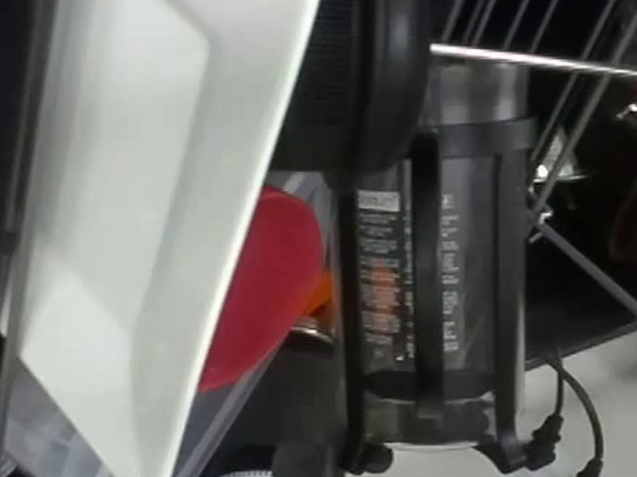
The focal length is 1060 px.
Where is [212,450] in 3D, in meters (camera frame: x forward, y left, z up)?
(0.485, 0.048, -0.097)

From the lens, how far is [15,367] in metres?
0.400

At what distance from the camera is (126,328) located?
1.106 ft

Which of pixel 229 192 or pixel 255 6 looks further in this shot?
pixel 229 192

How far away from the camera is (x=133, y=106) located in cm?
31.3

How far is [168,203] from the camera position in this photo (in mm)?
309

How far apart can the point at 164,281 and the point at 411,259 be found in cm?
17.5

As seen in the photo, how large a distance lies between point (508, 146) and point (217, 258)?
0.723 ft

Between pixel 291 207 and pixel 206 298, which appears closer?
pixel 206 298

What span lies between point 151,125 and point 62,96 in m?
0.046

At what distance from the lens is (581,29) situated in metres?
0.516

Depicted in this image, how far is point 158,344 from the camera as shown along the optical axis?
323mm

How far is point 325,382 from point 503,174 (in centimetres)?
14.3

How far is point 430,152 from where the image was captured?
447mm

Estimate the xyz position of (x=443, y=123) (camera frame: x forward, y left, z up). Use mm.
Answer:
(453, -53, 48)

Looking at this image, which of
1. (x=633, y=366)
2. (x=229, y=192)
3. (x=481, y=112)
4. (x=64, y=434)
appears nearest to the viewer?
(x=229, y=192)

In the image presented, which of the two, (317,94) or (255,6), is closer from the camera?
(255,6)

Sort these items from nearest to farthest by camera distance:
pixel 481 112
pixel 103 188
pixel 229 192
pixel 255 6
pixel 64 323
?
pixel 255 6 < pixel 229 192 < pixel 103 188 < pixel 64 323 < pixel 481 112

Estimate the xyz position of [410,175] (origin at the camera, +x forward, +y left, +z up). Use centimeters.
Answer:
(45.4, -3.9, 2.6)

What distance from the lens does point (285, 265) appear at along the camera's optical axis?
0.390 m

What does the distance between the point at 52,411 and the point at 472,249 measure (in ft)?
0.624

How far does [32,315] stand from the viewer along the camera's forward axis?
1.255ft

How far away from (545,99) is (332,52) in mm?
221
